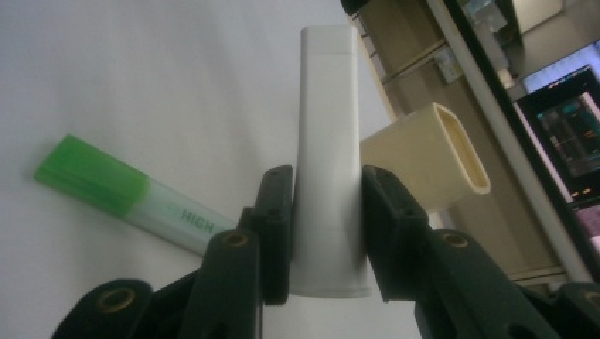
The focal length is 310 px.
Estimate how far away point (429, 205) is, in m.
0.257
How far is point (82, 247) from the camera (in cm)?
13.6
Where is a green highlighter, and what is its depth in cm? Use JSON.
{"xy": [78, 170], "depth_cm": 13.4}
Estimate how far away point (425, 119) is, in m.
0.248
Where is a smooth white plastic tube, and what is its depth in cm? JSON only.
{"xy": [327, 276], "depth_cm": 7.4}
